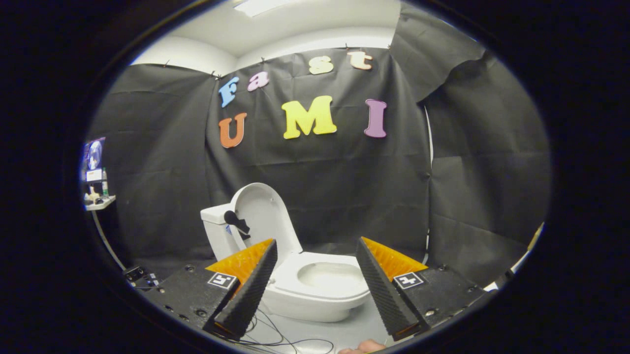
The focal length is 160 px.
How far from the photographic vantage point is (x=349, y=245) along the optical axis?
3.913 feet

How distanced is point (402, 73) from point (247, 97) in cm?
135.0

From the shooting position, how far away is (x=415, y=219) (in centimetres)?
95.0

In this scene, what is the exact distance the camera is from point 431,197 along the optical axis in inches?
32.02

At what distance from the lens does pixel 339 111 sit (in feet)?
3.362

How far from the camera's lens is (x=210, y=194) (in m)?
1.234

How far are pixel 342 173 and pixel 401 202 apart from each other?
19.49 inches

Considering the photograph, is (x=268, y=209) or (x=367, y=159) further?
(x=367, y=159)

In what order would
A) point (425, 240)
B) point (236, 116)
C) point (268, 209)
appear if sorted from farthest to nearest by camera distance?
point (236, 116) > point (425, 240) > point (268, 209)

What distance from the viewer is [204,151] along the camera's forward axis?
1215 millimetres

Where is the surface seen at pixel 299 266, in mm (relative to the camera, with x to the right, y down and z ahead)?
(-82, 422, 569)

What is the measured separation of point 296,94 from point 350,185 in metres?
0.915

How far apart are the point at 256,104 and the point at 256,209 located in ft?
3.561

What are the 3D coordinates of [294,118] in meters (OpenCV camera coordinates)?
(-0.186, -0.527, 1.093)

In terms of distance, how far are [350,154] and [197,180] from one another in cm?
132.0

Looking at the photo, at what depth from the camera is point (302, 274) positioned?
21.52 inches

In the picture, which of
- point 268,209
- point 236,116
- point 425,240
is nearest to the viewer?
point 268,209

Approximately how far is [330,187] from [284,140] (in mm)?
529

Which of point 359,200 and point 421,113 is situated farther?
point 359,200

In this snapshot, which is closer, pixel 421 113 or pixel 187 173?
pixel 421 113

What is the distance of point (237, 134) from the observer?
1196 millimetres

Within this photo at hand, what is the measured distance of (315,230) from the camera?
123.9 centimetres

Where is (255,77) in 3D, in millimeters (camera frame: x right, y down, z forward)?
(-618, -1133, 1122)
